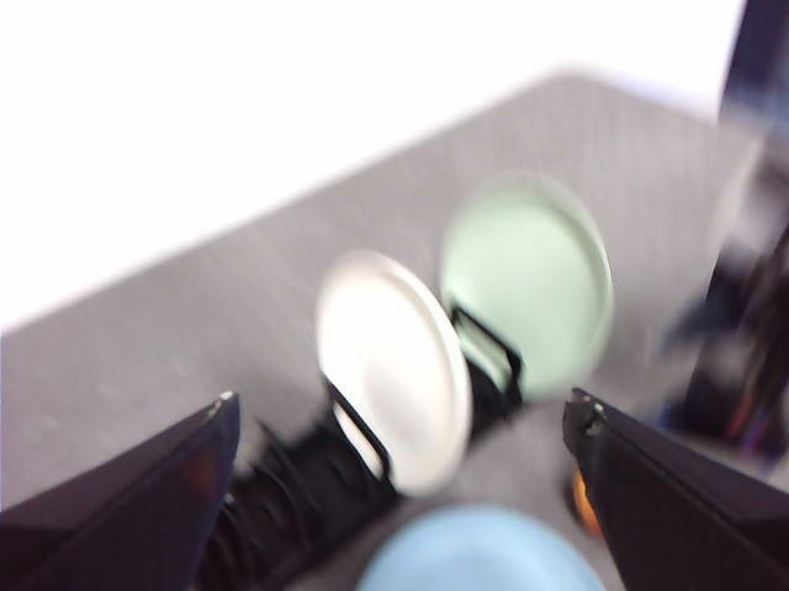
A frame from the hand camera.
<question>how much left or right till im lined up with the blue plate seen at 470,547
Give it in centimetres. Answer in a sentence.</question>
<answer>It's 5.7 centimeters to the right.</answer>
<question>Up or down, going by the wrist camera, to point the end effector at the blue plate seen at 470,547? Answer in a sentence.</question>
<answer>Shift down, then it points at the blue plate seen at 470,547.</answer>
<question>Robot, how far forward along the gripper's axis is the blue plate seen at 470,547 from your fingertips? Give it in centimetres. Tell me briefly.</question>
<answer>26.2 centimeters along the approach axis.</answer>
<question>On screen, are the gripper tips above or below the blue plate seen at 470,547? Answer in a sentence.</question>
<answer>In the 2D image, the gripper tips are above the blue plate seen at 470,547.</answer>
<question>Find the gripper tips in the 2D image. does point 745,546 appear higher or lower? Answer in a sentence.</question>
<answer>Point 745,546 is lower in the 2D image.</answer>
